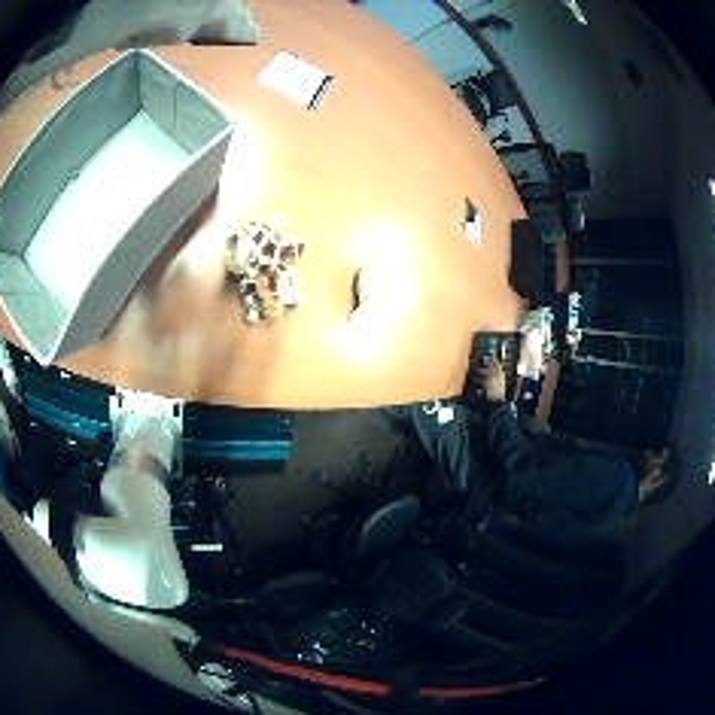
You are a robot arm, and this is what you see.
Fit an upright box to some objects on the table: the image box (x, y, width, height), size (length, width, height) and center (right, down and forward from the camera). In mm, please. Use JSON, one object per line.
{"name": "giraffe plush toy", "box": [225, 222, 79, 101], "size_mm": [141, 107, 90], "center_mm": [-146, -129, 314]}

